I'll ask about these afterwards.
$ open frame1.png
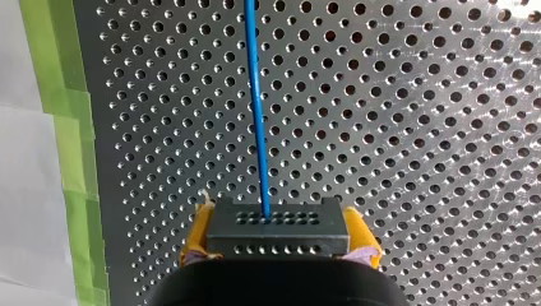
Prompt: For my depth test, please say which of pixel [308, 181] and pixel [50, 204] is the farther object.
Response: pixel [50, 204]

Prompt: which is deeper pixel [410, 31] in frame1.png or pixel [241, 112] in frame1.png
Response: pixel [241, 112] in frame1.png

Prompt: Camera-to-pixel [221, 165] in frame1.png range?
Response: 35.8 cm

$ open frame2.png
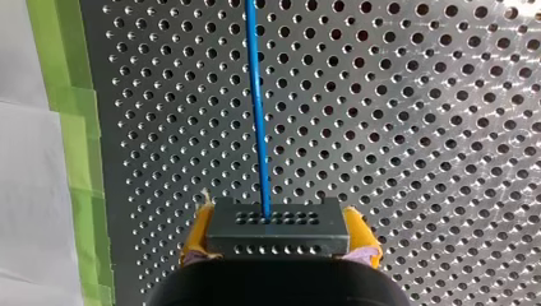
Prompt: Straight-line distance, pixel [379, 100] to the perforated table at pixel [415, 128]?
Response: 3.9 cm

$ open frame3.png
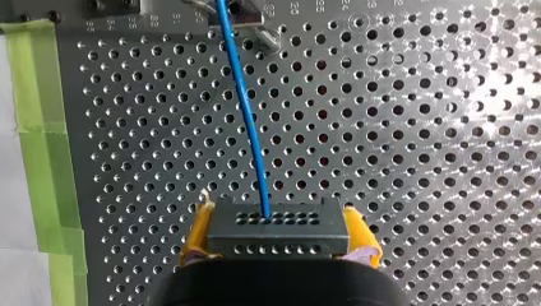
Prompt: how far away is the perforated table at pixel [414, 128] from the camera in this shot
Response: 31.1 cm

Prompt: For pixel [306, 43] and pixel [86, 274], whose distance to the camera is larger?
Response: pixel [86, 274]

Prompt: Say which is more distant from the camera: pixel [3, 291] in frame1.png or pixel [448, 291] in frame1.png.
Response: pixel [3, 291] in frame1.png

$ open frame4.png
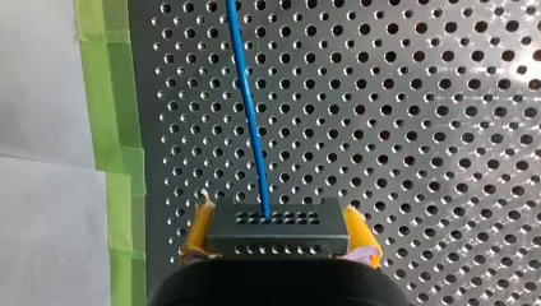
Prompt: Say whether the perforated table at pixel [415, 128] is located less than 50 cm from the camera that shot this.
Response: yes

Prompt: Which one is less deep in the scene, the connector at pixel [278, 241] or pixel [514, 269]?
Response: the connector at pixel [278, 241]

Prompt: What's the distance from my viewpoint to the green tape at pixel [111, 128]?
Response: 35.5 cm

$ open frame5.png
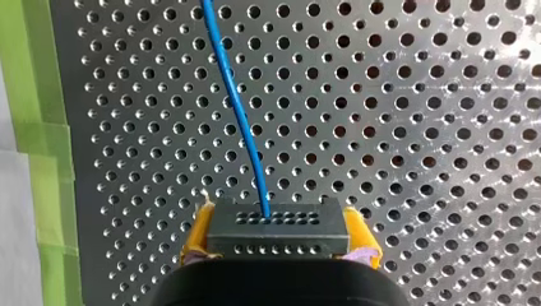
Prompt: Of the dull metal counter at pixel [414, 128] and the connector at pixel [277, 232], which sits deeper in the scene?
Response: the dull metal counter

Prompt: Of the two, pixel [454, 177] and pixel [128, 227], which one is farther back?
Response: pixel [128, 227]

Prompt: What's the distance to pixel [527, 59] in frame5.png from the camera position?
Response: 24.0 cm

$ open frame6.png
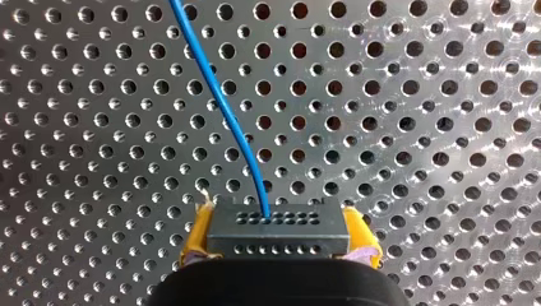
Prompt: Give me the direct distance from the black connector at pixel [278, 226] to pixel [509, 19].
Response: 17.1 cm

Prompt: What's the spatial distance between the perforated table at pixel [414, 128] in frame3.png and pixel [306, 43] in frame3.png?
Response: 11.0 cm

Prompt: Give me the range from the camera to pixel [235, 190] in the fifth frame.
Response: 29.5 cm

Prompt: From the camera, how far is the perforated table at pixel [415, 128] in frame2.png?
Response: 31.8 cm

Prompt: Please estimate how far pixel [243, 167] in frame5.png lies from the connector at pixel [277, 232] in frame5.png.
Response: 18.5 cm

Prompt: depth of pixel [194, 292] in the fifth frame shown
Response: 7.7 cm

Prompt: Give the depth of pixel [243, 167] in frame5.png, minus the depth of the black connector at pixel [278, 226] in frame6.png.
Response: 18.0 cm

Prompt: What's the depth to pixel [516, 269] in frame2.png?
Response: 35.0 cm

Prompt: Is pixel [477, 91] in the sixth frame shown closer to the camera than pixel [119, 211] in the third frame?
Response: yes

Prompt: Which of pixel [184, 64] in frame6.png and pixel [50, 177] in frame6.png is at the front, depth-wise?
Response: pixel [184, 64] in frame6.png

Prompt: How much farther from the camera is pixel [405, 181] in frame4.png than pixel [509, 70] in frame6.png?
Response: 11.5 cm

